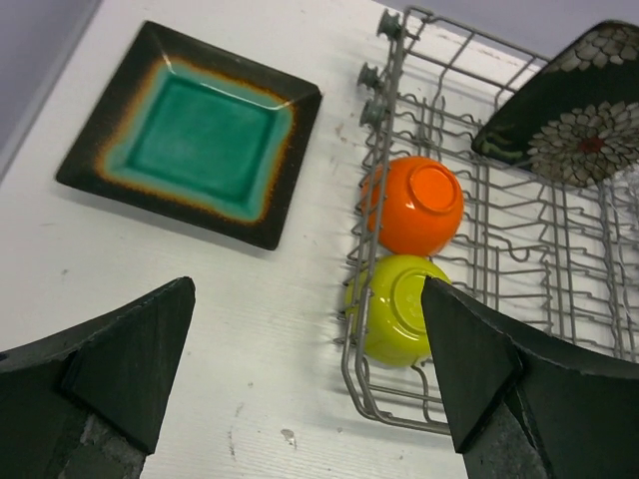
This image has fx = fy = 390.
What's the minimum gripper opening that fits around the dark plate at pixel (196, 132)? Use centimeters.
20.7 cm

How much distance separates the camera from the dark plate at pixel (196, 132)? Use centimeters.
40.4 cm

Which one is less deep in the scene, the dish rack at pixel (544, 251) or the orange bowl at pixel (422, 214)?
The orange bowl

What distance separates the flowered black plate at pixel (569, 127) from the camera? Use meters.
0.443 m

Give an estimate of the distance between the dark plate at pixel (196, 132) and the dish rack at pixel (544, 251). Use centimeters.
43.4 cm

